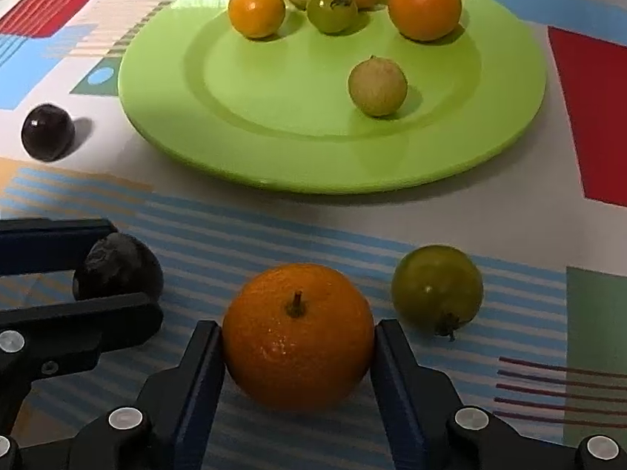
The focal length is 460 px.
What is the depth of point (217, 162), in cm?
16.7
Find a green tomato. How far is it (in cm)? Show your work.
Location: (437, 291)
Edges: (426, 332), (448, 246)
Span in the image = sqrt((448 - 426)^2 + (332 - 246)^2) = 89 px
Physical span ≈ 2.6 cm
Distance = focal length * physical span / span in the image = 460 * 2.6 / 89 = 13.4 cm
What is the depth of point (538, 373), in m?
0.12
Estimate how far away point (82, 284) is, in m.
0.12
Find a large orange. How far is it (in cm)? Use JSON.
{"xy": [299, 334], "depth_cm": 10.3}
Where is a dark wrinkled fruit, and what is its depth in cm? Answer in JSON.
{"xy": [121, 267], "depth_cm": 12.6}
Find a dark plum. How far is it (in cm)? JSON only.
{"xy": [48, 132], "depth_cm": 19.2}
